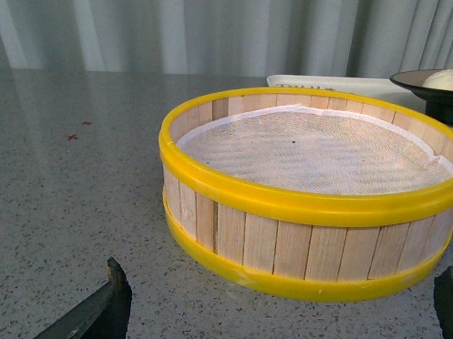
How far forward is the yellow-rimmed wooden steamer basket located at (294, 244), measured from the fingertips along where the gripper points?
A) 54 millimetres
B) 76 millimetres
Answer: B) 76 millimetres
Is the yellow-rimmed wooden steamer basket located at (294, 244) left or right of the gripper, and by how much?
Answer: 16 millimetres right
